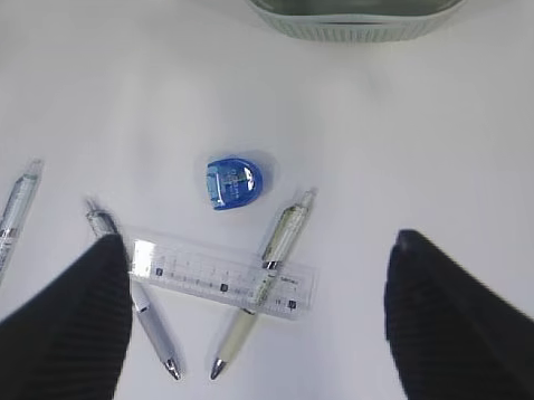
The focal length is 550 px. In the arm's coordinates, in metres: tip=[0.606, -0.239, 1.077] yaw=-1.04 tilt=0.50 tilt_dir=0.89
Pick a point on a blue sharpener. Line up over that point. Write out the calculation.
Blue sharpener: pixel (234, 182)
Spot straight below the gripper: (321, 181)
Gap right in the picture: about -0.062 m
Gap up in the picture: about -0.001 m
Picture right, in the arm's axes = (cos(yaw), sin(yaw)) = (cos(-1.04), sin(-1.04)) = (0.506, -0.862)
Picture up, in the arm's axes = (-sin(yaw), cos(yaw)) = (0.862, 0.506)
Move = gap right * picture right + gap up * picture up = -0.062 * (0.506, -0.862) + (-0.001) * (0.862, 0.506) = (-0.032, 0.053) m
New position = tip + move = (0.606, -0.239) + (-0.032, 0.053) = (0.574, -0.186) m
Distance to move = sqrt((-0.032)^2 + 0.053^2) = 0.062 m
Lined up before moving (within 0.02 m)? 0.062 >= 0.02, so no
